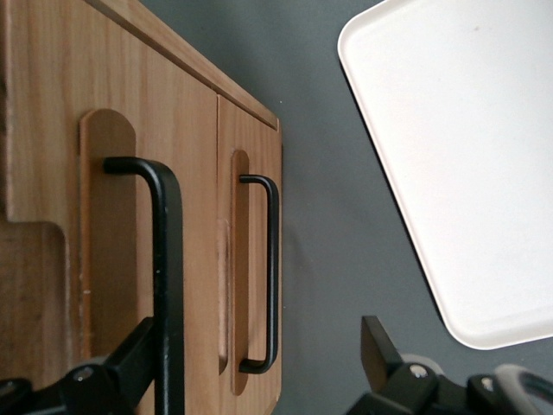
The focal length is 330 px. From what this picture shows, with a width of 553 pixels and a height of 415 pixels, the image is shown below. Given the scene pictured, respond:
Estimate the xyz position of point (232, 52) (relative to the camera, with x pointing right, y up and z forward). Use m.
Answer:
(-0.062, 0.203, 0.431)

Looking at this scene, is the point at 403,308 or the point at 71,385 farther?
the point at 403,308

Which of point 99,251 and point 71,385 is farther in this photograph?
point 99,251

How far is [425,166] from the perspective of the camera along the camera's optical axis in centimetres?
36.6

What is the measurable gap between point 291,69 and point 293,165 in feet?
0.39

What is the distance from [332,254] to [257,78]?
0.24 metres

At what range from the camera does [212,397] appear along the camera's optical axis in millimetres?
242

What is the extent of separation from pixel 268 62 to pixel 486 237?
0.32 meters

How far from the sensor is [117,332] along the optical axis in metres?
0.15

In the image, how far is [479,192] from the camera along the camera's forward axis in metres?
0.35

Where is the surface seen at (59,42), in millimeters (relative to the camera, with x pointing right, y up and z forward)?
(-87, 65, 129)

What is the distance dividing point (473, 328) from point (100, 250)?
14.65 inches

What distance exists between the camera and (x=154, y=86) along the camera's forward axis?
0.18 m

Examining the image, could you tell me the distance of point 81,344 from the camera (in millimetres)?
136

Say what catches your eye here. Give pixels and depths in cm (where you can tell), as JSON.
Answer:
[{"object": "cream tray", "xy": [467, 155], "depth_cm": 35.4}, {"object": "thin black wire handle", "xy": [168, 258]}]

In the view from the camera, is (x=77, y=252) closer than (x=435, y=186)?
Yes

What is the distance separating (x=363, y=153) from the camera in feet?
1.27

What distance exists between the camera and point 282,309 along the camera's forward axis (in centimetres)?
42.2
